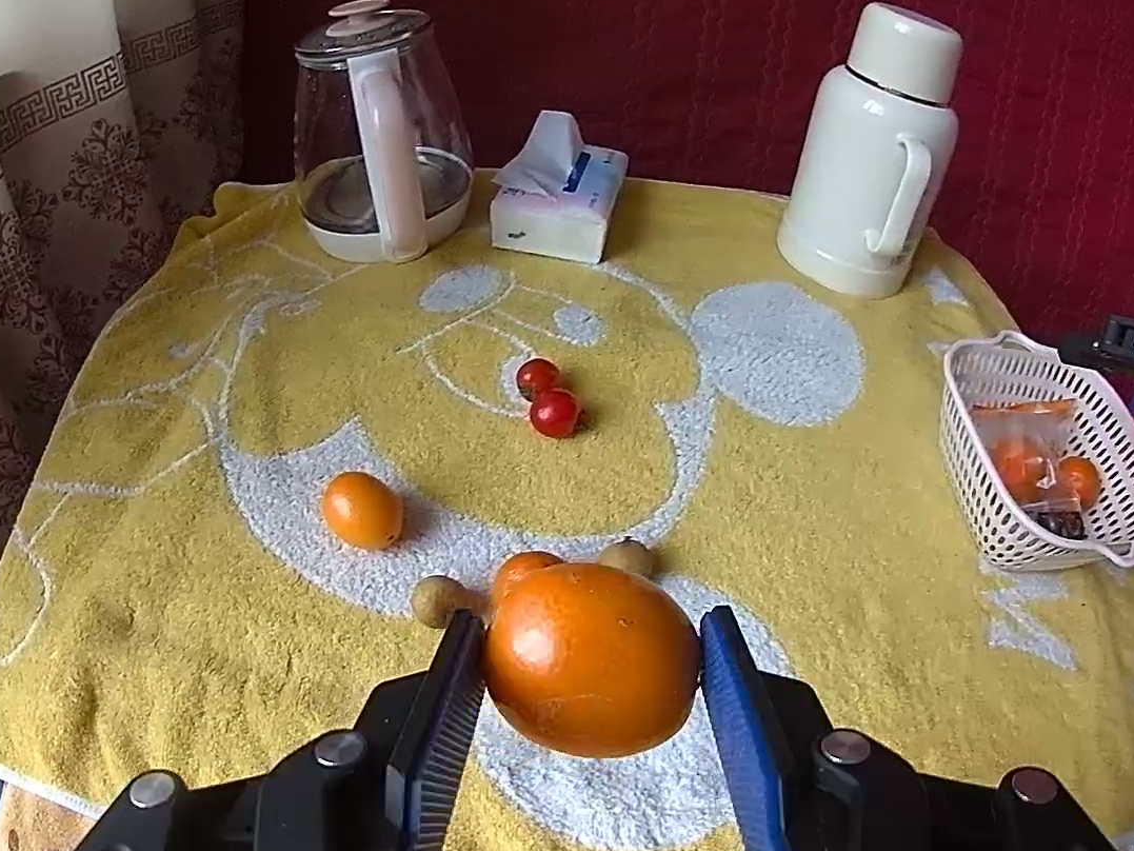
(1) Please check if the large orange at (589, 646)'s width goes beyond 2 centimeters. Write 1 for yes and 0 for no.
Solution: 1
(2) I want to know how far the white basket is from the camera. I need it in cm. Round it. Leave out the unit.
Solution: 38
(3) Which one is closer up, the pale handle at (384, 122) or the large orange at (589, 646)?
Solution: large orange
